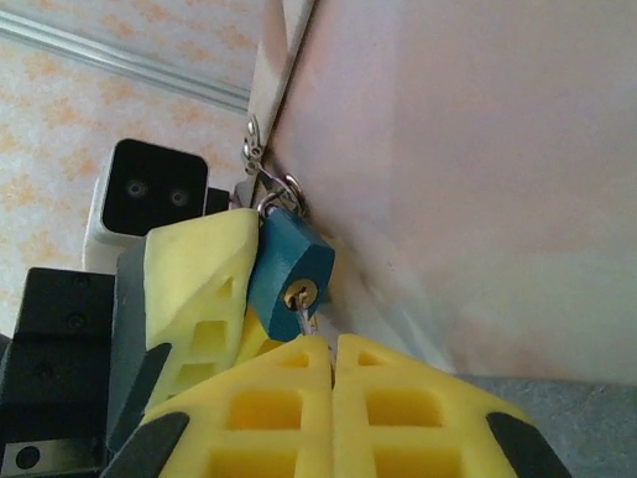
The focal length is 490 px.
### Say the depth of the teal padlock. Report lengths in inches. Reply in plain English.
The camera sees the teal padlock at a depth of 4.3 in.

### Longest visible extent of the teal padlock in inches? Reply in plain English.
At full length, the teal padlock measures close to 1.1 in.

